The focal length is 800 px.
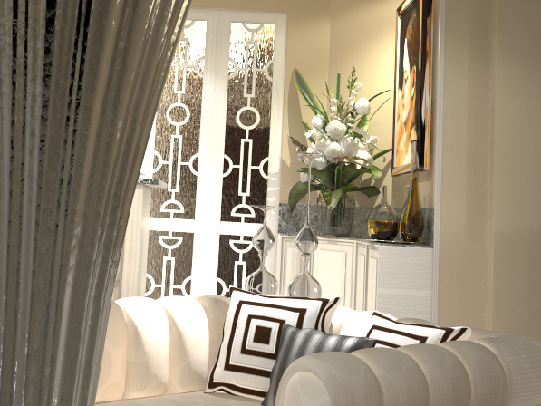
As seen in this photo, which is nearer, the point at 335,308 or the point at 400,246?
the point at 335,308

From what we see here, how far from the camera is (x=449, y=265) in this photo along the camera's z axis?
3.51 m

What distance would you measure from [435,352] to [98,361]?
1.27 m

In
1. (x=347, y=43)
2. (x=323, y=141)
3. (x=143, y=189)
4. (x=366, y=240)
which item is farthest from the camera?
(x=347, y=43)

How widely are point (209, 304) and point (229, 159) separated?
263cm

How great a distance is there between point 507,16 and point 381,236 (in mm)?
1094

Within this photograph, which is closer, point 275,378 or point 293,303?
point 275,378

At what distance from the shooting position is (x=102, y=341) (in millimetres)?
194

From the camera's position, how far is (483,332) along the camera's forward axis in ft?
5.49

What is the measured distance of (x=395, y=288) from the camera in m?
3.50

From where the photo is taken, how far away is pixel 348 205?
4188 millimetres

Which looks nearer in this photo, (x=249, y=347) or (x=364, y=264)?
(x=249, y=347)

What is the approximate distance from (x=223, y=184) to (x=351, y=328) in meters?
2.76

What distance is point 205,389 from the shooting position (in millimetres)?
1957

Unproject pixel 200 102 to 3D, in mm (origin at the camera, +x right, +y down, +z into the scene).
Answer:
(-400, -574, 4564)

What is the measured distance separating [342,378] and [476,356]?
1.14ft

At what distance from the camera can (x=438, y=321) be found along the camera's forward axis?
350cm

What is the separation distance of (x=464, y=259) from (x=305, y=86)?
1.46m

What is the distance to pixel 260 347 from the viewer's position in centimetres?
181

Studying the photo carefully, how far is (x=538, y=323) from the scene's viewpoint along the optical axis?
3467mm

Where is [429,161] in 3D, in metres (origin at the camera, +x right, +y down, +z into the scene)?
(0.71, -0.19, 3.65)

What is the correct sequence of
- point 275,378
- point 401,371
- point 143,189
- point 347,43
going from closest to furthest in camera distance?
point 401,371 → point 275,378 → point 143,189 → point 347,43

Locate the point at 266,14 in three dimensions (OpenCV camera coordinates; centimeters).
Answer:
(-2, -109, 458)
